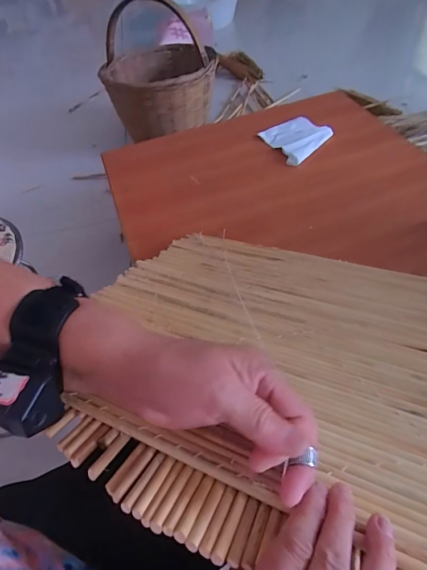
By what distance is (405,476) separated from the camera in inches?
9.89

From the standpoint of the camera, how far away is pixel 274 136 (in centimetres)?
92.5

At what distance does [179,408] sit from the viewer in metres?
0.209

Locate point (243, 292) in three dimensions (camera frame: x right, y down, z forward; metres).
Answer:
(0.040, 0.010, 0.486)

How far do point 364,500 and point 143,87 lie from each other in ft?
4.279

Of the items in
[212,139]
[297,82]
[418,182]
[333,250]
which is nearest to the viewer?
[333,250]

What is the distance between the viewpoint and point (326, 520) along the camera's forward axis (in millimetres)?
207

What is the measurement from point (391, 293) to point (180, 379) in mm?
396

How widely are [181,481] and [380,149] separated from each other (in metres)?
0.860

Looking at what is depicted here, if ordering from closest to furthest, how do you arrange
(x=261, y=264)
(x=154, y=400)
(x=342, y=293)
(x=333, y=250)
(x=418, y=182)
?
(x=154, y=400)
(x=342, y=293)
(x=261, y=264)
(x=333, y=250)
(x=418, y=182)

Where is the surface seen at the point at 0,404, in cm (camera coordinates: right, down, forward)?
(-12.4, 7.0, 21.4)

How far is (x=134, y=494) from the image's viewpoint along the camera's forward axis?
0.232 metres

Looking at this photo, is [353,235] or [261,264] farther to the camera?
[353,235]

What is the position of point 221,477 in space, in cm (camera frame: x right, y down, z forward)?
(0.5, 12.8, 24.3)

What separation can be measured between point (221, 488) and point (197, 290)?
27.6cm

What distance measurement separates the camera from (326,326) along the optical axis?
0.423 metres

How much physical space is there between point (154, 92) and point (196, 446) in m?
1.242

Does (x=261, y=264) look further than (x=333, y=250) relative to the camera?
No

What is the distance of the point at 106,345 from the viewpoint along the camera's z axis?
23.1cm

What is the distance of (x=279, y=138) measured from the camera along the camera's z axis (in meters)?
0.911

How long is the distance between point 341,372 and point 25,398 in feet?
0.879

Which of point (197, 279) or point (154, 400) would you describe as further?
point (197, 279)

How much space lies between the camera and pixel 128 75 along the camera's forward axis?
4.821ft
